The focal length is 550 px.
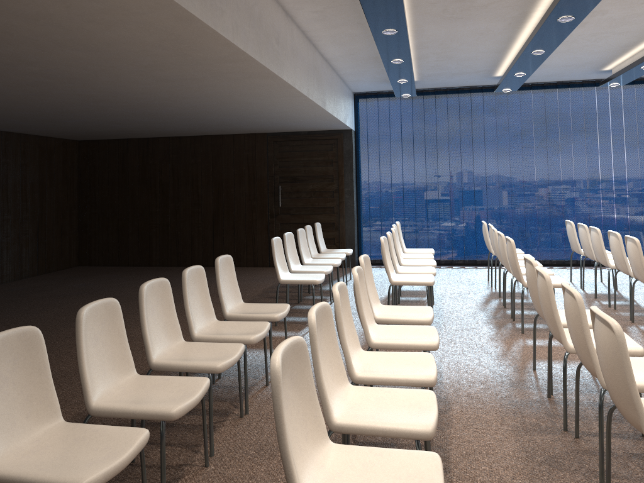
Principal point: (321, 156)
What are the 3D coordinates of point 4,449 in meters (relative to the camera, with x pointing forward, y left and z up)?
(2.06, 1.19, -1.10)

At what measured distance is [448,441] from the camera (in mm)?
3098

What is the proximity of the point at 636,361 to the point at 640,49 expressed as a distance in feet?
18.4

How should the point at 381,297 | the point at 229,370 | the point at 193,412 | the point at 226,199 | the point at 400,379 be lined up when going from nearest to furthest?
1. the point at 400,379
2. the point at 193,412
3. the point at 229,370
4. the point at 381,297
5. the point at 226,199

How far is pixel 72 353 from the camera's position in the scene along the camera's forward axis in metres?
4.93

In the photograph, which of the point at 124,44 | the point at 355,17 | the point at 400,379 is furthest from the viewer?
the point at 355,17

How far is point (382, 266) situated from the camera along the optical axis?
9770 millimetres

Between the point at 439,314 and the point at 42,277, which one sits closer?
the point at 439,314

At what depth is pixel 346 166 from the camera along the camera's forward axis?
32.4 feet

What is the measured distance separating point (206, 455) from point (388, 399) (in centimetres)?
106

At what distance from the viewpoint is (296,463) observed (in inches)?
71.6

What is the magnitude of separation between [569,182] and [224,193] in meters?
6.09

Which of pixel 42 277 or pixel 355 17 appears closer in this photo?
pixel 355 17

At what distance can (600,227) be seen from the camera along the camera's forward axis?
9237 millimetres

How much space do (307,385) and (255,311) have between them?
2468 mm

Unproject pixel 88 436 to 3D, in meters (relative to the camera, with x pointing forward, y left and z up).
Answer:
(2.21, 0.94, -1.12)

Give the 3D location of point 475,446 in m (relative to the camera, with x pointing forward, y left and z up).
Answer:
(3.03, -0.84, -1.59)

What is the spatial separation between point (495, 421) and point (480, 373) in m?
0.85

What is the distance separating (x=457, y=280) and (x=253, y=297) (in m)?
3.06

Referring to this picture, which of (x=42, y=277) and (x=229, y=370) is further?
(x=42, y=277)

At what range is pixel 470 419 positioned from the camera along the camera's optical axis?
3.37m

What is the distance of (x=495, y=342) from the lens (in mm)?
4996

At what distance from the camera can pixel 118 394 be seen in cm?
269
